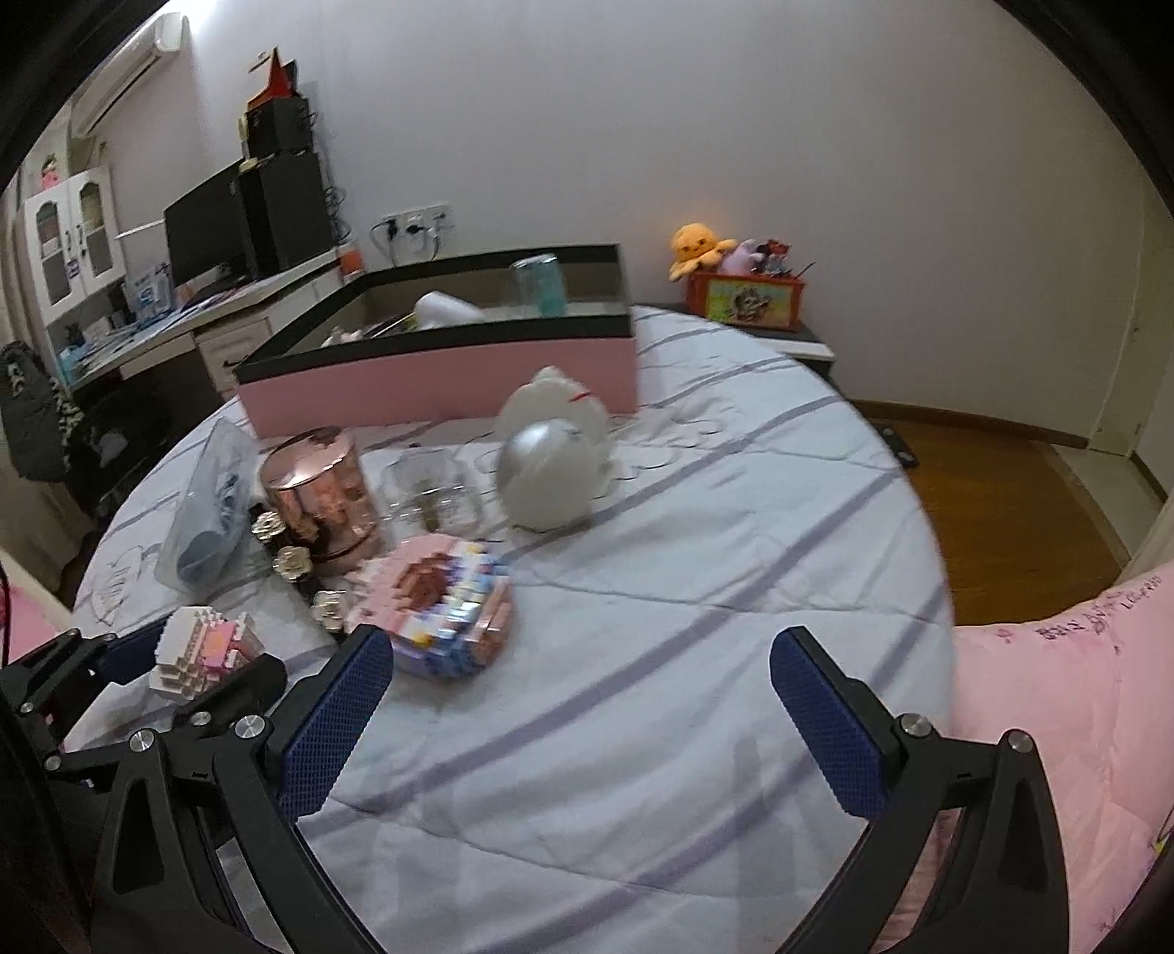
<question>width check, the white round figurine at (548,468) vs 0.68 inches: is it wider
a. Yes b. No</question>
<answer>a. Yes</answer>
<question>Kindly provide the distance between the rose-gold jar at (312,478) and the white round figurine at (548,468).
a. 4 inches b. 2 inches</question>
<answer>a. 4 inches</answer>
